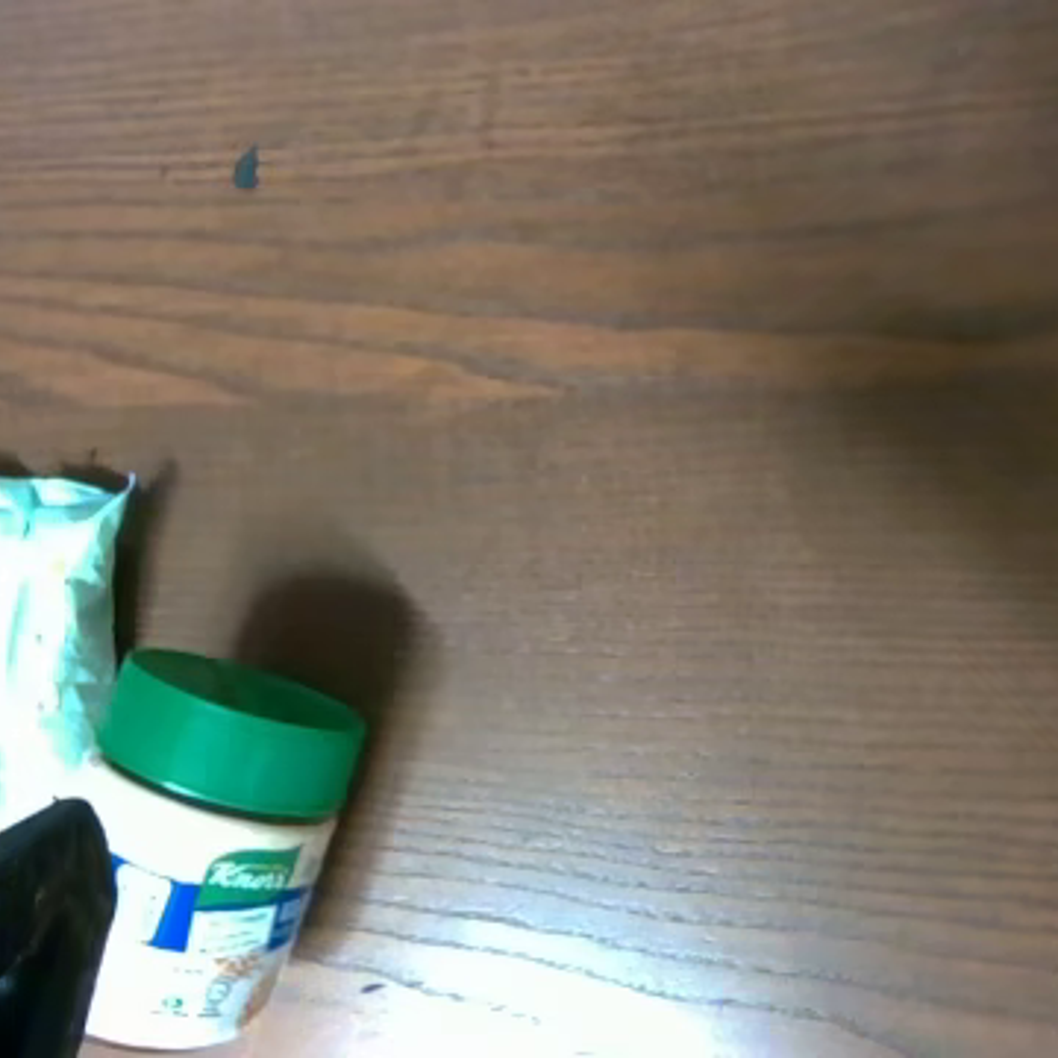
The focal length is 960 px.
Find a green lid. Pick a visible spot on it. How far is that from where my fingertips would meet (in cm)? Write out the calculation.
Where the fingertips would meet: pixel (570, 875), depth: about 9.5 cm
Green lid: pixel (218, 730), depth: about 22.5 cm
Forward = object depth - fingertip depth = 22.5 - 9.5 = 13.0 cm
Right of the fingertips: about -8.4 cm
Down from the fingertips: about 1.4 cm
Distance = sqrt(forward^2 + right^2 + down^2) = sqrt(13.0^2 + (-8.4)^2 + 1.4^2) = 15.5 cm
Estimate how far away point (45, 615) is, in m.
0.280
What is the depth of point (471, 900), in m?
0.270
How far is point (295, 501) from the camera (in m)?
0.302
